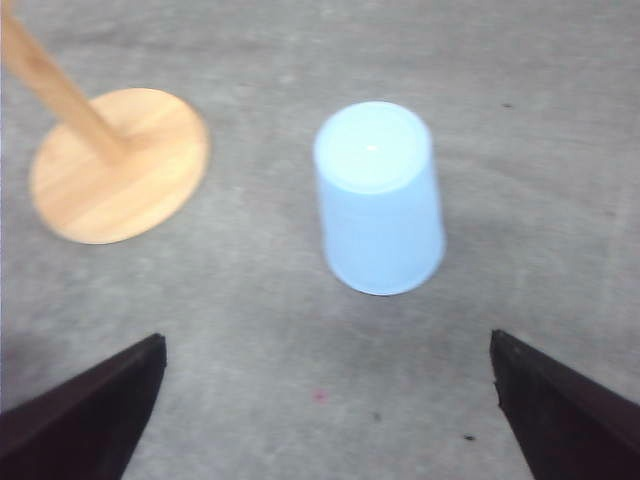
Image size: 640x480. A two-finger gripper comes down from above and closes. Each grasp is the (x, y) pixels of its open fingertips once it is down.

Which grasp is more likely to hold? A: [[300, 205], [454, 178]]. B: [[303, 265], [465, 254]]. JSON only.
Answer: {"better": "A", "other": "misses"}

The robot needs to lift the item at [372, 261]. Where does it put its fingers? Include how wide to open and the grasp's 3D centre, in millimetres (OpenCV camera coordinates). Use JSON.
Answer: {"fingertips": [[303, 197], [453, 183]], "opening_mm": 82, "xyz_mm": [26, -26, 248]}

